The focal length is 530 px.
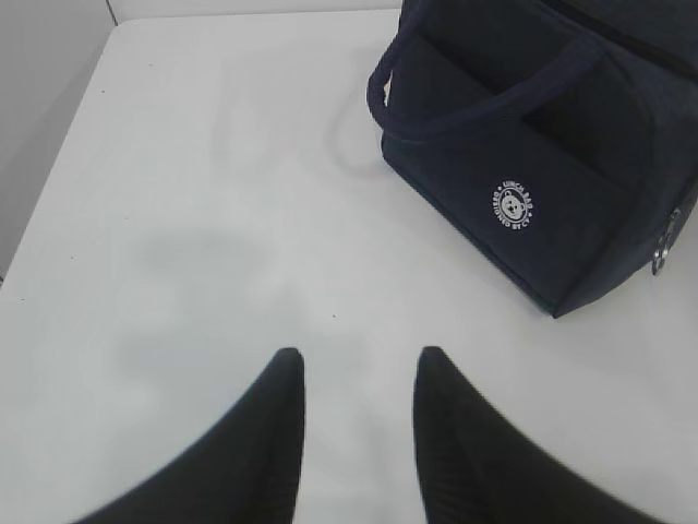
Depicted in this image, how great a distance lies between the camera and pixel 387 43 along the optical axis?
0.620 m

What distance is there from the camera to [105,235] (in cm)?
45.9

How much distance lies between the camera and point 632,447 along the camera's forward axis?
341mm

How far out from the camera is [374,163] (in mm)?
502

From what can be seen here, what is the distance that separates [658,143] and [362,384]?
0.230 metres

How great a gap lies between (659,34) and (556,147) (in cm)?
7.8

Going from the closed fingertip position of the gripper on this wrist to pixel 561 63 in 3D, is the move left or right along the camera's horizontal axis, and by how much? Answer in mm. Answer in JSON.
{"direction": "right", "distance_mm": 108}

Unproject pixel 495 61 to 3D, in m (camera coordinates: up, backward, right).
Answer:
(0.114, -0.337, 0.091)

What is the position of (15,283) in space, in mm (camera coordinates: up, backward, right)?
(-31, -432, -265)

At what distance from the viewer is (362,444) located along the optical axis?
1.139ft

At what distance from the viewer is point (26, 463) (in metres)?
0.346

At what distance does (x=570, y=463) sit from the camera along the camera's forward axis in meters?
0.336

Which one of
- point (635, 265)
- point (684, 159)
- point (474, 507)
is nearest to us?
point (474, 507)

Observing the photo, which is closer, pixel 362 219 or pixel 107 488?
pixel 107 488

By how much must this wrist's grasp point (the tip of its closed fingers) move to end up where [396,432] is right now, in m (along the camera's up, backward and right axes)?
(-0.087, -0.231, 0.028)

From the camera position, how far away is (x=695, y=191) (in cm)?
34.5

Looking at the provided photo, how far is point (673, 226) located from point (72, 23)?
2.066ft

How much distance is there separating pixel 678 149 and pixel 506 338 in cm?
17.0

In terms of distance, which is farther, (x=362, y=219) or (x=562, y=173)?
(x=362, y=219)

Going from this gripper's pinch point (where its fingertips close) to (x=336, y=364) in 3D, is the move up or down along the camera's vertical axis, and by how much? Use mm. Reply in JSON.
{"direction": "down", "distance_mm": 50}

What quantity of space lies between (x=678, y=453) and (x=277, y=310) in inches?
11.10

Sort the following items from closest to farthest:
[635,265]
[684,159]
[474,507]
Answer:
[474,507]
[684,159]
[635,265]

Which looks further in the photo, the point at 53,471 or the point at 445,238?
the point at 445,238

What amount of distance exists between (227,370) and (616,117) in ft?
0.956

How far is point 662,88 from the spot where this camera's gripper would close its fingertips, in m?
0.245

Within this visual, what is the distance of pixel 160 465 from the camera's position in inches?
13.51

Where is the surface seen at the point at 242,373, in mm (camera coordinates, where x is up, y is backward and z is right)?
(-91, -379, -75)
